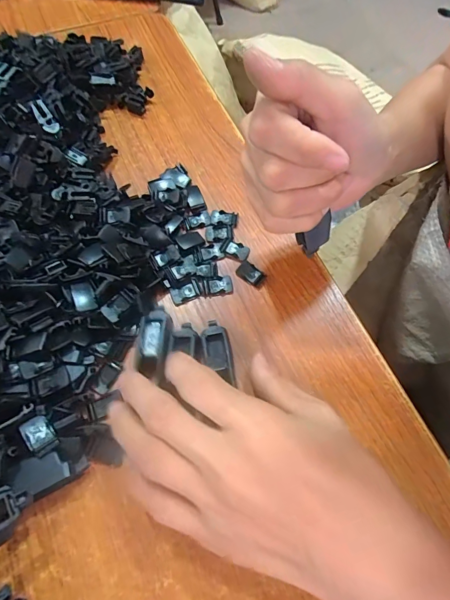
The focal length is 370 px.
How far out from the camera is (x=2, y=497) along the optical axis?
0.612 ft

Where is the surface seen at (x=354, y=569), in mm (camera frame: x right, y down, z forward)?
(50, 102, 146)

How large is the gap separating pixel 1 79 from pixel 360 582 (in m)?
0.374

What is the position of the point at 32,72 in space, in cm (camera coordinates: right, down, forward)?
(-15.0, -17.9, 28.9)

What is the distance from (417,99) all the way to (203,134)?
17.5 cm

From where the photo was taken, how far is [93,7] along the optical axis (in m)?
0.382

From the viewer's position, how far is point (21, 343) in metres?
0.221

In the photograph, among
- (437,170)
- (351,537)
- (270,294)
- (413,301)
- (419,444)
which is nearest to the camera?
(351,537)

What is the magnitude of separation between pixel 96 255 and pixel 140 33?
0.886ft

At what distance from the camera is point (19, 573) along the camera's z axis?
0.200 metres

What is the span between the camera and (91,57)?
1.052ft

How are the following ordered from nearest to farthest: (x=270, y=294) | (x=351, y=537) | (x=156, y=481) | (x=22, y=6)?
(x=351, y=537) → (x=156, y=481) → (x=270, y=294) → (x=22, y=6)

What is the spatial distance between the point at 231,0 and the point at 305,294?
1.634 metres

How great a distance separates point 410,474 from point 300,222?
15.2 centimetres

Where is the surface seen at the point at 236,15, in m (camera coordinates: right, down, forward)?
(0.046, -1.122, 1.378)

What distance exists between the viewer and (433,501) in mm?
199

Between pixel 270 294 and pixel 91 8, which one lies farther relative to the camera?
pixel 91 8

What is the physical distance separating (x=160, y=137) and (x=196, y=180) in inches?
2.21

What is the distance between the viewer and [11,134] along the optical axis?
268mm

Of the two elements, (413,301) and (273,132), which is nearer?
(273,132)

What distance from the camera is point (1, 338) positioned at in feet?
0.721

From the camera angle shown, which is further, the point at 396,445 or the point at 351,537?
the point at 396,445

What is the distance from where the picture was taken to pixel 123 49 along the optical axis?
352 mm
